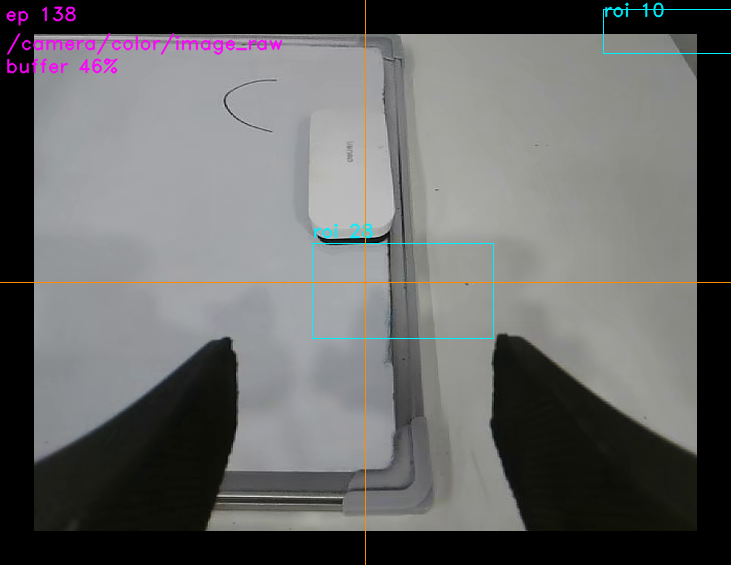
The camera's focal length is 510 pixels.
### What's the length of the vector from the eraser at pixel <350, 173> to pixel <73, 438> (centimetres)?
23.4 centimeters

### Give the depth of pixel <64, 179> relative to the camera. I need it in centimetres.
39.5 centimeters

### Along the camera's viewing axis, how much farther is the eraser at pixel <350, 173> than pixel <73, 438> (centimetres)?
8.1 centimeters

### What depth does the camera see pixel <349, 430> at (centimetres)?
28.7 centimeters

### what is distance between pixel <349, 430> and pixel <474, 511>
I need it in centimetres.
8.0 centimeters

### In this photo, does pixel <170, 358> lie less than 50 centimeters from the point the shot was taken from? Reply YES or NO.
YES

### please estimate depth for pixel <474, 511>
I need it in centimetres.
27.6 centimeters

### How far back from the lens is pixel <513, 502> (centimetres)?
27.9 centimeters

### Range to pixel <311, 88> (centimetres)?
47.2 centimeters

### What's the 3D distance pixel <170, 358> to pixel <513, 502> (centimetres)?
21.5 centimeters

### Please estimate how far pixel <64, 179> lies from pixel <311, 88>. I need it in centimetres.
22.0 centimeters

